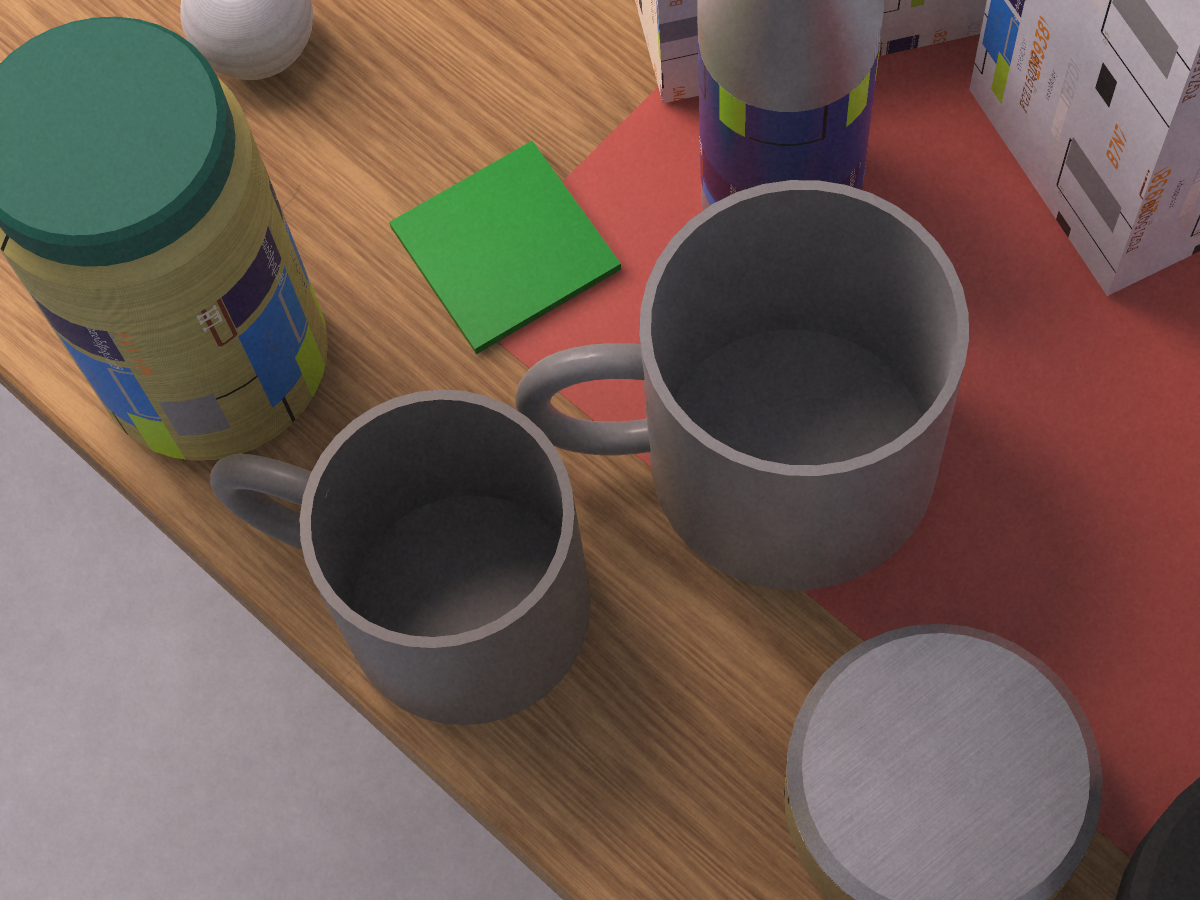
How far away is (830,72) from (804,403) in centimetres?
11.6

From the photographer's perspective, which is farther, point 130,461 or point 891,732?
point 130,461

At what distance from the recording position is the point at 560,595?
0.57 meters

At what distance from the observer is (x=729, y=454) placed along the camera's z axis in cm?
55.4

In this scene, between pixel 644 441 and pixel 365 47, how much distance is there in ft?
0.60

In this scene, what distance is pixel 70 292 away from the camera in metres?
0.55

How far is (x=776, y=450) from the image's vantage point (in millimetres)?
648

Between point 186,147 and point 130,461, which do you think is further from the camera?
point 130,461

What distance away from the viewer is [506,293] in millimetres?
673

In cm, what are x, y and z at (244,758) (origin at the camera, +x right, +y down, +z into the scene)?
(-23.3, 20.2, 140.1)

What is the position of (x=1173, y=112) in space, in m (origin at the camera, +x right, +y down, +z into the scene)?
(0.152, -0.089, 0.566)

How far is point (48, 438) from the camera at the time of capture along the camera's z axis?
1497 mm

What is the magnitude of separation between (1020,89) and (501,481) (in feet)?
0.66

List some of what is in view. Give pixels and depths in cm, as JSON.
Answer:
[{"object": "can", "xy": [941, 771], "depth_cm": 57.7}, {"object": "tile", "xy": [505, 246], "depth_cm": 68.0}]

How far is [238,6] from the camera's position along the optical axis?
677 mm

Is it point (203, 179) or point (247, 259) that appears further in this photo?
point (247, 259)

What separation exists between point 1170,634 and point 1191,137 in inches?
5.69

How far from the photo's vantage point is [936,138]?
691 mm
